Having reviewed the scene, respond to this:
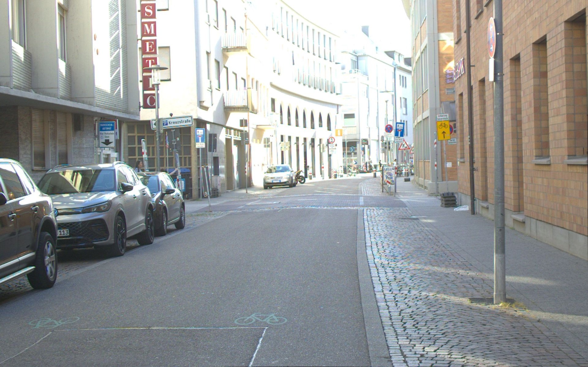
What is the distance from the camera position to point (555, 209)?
1787 centimetres

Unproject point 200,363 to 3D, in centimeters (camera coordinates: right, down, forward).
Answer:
(-70, 140, 805)

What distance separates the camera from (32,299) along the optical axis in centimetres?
1241

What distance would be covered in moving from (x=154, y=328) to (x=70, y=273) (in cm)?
614

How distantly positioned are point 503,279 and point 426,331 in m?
4.12

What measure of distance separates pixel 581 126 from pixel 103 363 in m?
9.81

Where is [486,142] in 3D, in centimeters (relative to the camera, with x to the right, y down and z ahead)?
(530, -100, 2864)

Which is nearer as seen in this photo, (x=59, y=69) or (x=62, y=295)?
(x=62, y=295)

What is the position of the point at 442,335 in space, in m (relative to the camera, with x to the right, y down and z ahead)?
(1.32, 1.36, 9.18)

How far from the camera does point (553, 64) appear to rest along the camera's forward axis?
18.6 metres

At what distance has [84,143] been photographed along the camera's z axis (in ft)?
95.9

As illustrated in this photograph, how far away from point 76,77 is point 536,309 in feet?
63.2

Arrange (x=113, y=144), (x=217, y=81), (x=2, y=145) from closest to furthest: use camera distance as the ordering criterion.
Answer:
(x=2, y=145) < (x=113, y=144) < (x=217, y=81)

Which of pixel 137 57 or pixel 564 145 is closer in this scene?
pixel 564 145

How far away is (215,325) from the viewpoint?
982 cm

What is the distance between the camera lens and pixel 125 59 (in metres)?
33.2

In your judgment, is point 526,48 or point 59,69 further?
point 59,69

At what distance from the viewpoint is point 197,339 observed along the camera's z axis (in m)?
9.15

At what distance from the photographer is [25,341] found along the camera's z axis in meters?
9.32

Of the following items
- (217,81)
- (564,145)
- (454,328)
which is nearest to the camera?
(454,328)

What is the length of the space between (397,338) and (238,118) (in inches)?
1909

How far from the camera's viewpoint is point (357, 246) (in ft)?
60.0

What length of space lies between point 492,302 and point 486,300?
0.78 feet
